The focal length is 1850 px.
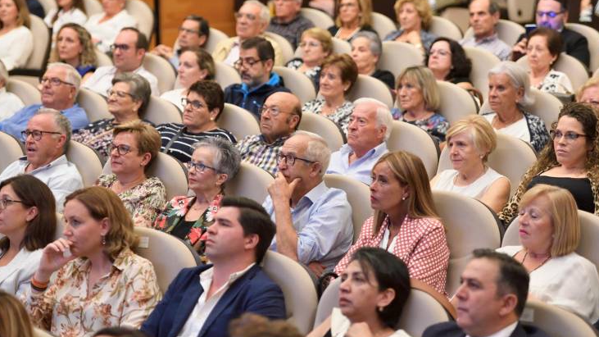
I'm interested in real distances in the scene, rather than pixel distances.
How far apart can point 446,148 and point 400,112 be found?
200 cm

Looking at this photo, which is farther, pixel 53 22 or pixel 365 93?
pixel 53 22

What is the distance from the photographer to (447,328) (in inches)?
212

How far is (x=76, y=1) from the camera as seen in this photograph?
52.6 ft

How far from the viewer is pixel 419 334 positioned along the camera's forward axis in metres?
5.57

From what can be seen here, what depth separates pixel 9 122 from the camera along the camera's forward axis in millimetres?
11112

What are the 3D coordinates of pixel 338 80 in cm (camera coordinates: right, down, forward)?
(23, -52, 1097)

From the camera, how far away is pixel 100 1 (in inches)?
712

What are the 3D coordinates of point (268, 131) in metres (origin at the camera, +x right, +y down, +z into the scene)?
(-0.16, -0.19, 9.41)

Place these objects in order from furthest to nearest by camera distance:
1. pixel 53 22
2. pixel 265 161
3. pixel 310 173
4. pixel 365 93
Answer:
1. pixel 53 22
2. pixel 365 93
3. pixel 265 161
4. pixel 310 173

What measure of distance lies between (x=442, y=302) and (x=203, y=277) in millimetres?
1088

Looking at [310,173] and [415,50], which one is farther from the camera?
[415,50]

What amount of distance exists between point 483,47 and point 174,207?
5.92 meters

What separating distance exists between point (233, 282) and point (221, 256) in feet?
0.37

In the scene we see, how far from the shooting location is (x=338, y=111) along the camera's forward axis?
10851 mm

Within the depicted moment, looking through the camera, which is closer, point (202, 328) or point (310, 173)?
point (202, 328)

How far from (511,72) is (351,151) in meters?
1.14

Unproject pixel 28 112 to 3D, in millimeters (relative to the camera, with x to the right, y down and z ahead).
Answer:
(-1638, -337, 11177)

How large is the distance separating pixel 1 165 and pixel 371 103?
6.56 feet

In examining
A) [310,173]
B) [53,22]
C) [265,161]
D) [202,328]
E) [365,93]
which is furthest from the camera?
[53,22]

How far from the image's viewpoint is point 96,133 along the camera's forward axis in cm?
1046

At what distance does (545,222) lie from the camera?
6.30 meters

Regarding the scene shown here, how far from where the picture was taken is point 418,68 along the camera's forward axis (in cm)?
1044
